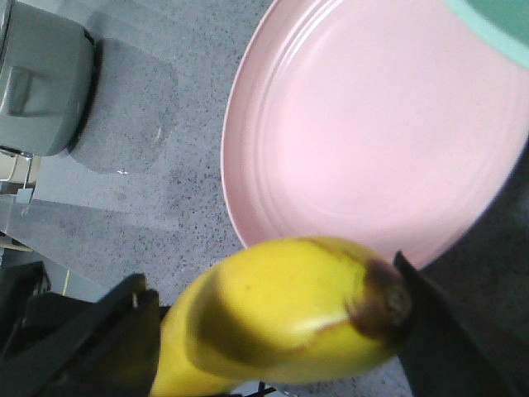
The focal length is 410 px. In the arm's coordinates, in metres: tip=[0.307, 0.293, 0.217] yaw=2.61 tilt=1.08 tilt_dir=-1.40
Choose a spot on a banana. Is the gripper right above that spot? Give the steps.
Banana: pixel (293, 310)
Going straight down, the gripper lands at: (272, 300)
Error right in the picture ≈ 0.025 m
Error up in the picture ≈ -0.005 m
Picture right, in the arm's axes = (cos(yaw), sin(yaw)) = (cos(2.61), sin(2.61)) = (-0.862, 0.507)
Picture up, in the arm's axes = (-sin(yaw), cos(yaw)) = (-0.507, -0.862)
Move = error right × picture right + error up × picture up = 0.025 × (-0.862, 0.507) + (-0.005) × (-0.507, -0.862) = (-0.019, 0.017) m
New position = tip + move = (0.307, 0.293) + (-0.019, 0.017) = (0.288, 0.310) m
Distance to move = √((-0.019)² + 0.017²) = 0.025 m
Lined up (within 0.02 m)? 0.025 ≥ 0.02, so no
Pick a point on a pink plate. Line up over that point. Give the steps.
Pink plate: pixel (377, 121)
Going straight down, the gripper lands at: (272, 300)
Error right in the picture ≈ -0.017 m, after correcting for the viewing angle (in raw pixels, the point is right of the landing spot)
Error up in the picture ≈ 0.100 m
Picture right, in the arm's axes = (cos(yaw), sin(yaw)) = (cos(2.61), sin(2.61)) = (-0.862, 0.507)
Picture up, in the arm's axes = (-sin(yaw), cos(yaw)) = (-0.507, -0.862)
Move = error right × picture right + error up × picture up = -0.017 × (-0.862, 0.507) + 0.100 × (-0.507, -0.862) = (-0.036, -0.095) m
New position = tip + move = (0.307, 0.293) + (-0.036, -0.095) = (0.271, 0.198) m
Distance to move = √((-0.036)² + (-0.095)²) = 0.102 m
Lined up before the move (within 0.02 m)? 0.102 ≥ 0.02, so no
